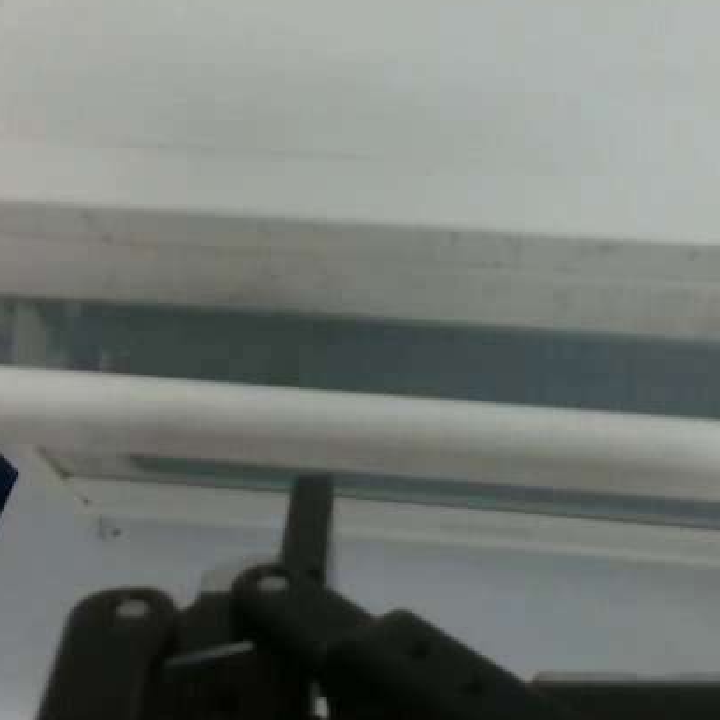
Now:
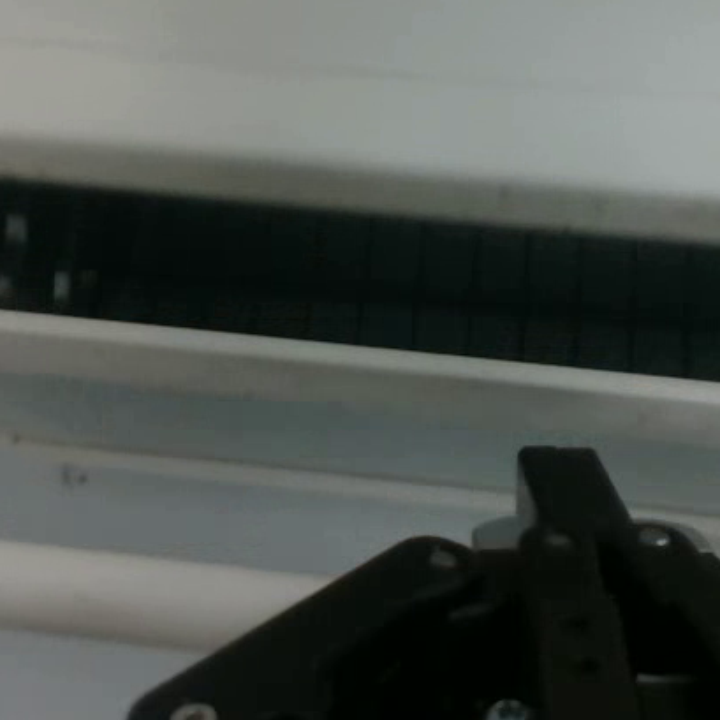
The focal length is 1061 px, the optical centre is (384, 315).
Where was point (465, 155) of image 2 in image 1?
[425, 214]
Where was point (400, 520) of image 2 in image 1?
[396, 555]
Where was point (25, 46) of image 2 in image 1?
[112, 155]
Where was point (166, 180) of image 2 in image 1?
[215, 242]
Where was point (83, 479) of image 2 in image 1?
[119, 535]
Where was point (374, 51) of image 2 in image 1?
[358, 147]
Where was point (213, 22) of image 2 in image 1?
[244, 132]
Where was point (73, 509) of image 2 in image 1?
[111, 561]
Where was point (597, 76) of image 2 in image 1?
[515, 157]
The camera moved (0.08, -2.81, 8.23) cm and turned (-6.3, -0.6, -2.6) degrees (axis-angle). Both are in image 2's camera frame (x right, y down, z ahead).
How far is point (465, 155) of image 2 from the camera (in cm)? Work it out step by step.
Match in image 1: (425, 214)
Lens distortion: small
Without the rotation = (425, 214) rotated by (6.3, 0.6, 2.6) degrees = (444, 97)
Parallax in y = 97 - 155 = -58 px
Pixels from centre = 97 - 315 = -218 px
Depth = (focal length · move down - pixels from centre · move ahead) / parallax = (1061 · (-2.81) - (-218) · 8.23) / (-58) = (-2981.41 - (-1794.14)) / (-58) = -1187.27 / (-58) = 20.5 cm
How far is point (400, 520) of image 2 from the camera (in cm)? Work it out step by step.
Match in image 1: (396, 555)
Lens distortion: small
Without the rotation = (396, 555) rotated by (6.3, 0.6, 2.6) degrees = (399, 435)
Parallax in y = 435 - 520 = -85 px
Pixels from centre = 435 - 315 = 120 px
Depth = (focal length · move down - pixels from centre · move ahead) / parallax = (1061 · (-2.81) - 120 · 8.23) / (-85) = (-2981.41 - 987.6) / (-85) = -3969.01 / (-85) = 46.7 cm
